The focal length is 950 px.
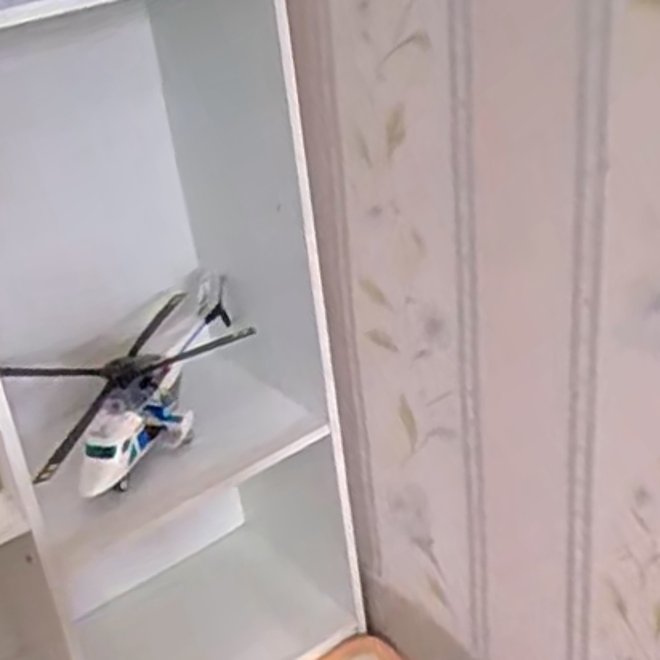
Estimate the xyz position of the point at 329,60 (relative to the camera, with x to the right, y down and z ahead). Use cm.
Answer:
(-0.1, -21.2, 74.3)

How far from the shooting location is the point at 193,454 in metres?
0.923

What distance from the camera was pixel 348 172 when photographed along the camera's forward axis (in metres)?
0.796

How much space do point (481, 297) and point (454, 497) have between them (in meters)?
0.248

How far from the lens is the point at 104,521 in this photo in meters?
0.857

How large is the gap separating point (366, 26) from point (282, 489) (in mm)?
670

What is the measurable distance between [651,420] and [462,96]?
0.847 ft

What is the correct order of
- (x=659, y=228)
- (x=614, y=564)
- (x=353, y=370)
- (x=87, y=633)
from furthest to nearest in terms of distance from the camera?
1. (x=87, y=633)
2. (x=353, y=370)
3. (x=614, y=564)
4. (x=659, y=228)

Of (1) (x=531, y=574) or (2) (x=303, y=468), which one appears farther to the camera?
(2) (x=303, y=468)

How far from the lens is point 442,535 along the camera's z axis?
36.07 inches

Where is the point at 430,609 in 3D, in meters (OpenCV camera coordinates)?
(0.102, 0.285, 0.986)

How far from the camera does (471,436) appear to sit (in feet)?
2.647

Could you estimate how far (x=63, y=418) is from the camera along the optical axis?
3.101 ft

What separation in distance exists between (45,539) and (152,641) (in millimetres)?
290

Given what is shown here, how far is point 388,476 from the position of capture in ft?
3.138

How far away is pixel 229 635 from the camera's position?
3.512ft

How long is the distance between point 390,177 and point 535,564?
13.89 inches

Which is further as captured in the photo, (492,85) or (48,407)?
(48,407)

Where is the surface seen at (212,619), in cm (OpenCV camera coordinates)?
(-13.5, 32.9, 109.2)

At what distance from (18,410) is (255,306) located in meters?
0.266

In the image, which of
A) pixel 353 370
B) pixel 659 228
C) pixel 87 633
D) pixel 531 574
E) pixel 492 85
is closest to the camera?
pixel 659 228

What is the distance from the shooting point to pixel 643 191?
1.880 feet

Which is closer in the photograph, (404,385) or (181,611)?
(404,385)
